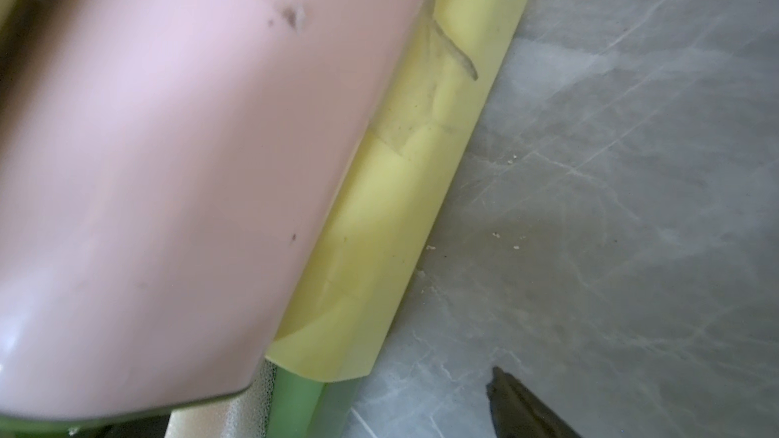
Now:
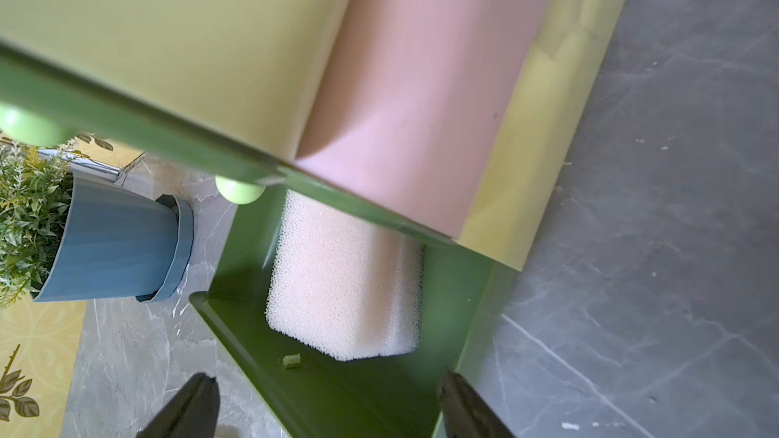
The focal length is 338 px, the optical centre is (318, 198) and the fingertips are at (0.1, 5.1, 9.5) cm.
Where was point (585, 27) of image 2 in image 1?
[437, 120]
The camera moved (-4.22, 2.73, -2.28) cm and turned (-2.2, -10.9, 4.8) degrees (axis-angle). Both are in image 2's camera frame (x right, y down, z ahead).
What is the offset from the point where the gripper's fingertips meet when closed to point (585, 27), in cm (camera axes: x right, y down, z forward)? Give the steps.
Match in image 1: (437, 120)
Lens distortion: small
With the camera's turn undone = (437, 120) rotated by (2.2, 10.9, -4.8) degrees = (509, 85)
Disparity in x = 509 - 585 = -76 px
Pixels from centre = 509 - 318 = 191 px
Depth = (focal length * move right - pixels from centre * move ahead) / disparity = (338 * (-4.22) - 191 * (-2.28)) / (-76) = (-1426.36 - (-435.48)) / (-76) = -990.88 / (-76) = 13.0 cm
Right of the camera ~ 10.3 cm
Down from the camera ~ -6.2 cm
From the fingertips = (right, down, depth) - fingertips = (10.3, -6.2, 13.0) - (0.1, 5.1, 9.5) = (10.2, -11.3, 3.5) cm
Would closing now pinch that exact spot? no
